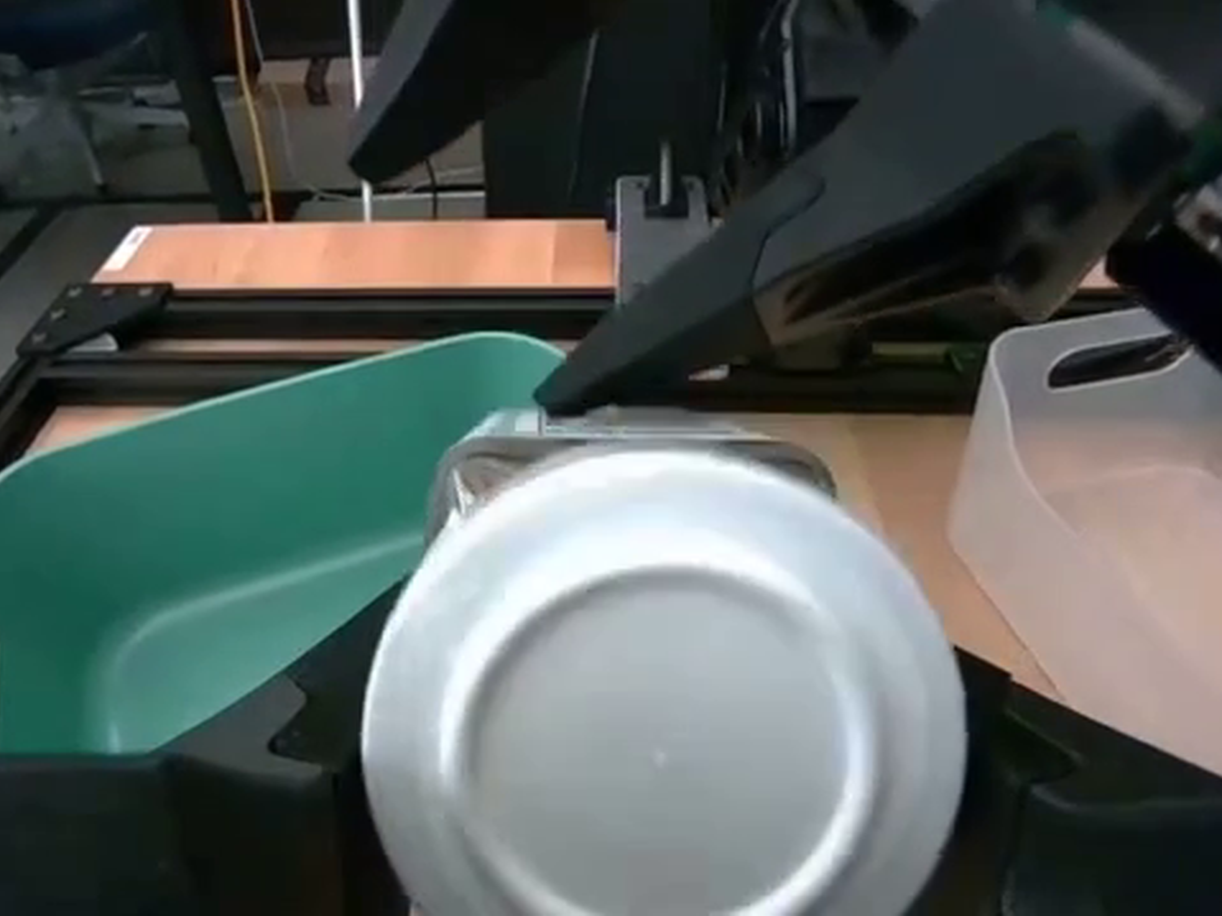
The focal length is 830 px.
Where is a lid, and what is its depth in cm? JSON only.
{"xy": [667, 700], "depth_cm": 5.9}
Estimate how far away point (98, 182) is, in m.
2.774
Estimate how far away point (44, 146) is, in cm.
293.7
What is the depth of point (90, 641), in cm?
29.3
